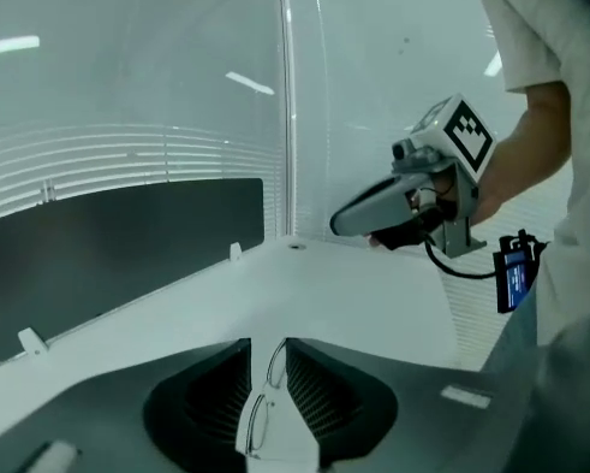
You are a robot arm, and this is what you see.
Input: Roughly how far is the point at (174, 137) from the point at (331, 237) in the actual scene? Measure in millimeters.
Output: about 661 millimeters
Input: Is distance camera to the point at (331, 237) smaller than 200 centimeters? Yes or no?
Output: yes
